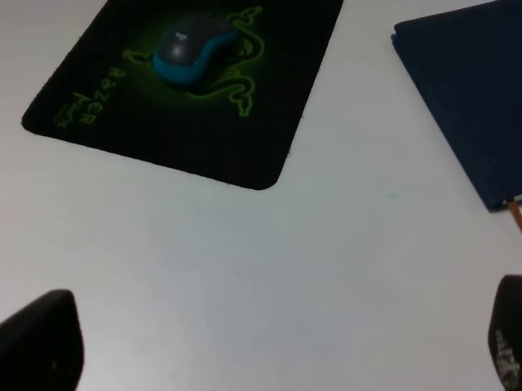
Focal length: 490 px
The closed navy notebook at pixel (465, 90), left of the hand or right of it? It's right for the closed navy notebook at pixel (465, 90).
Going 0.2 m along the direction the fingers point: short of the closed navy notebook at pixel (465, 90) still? Yes
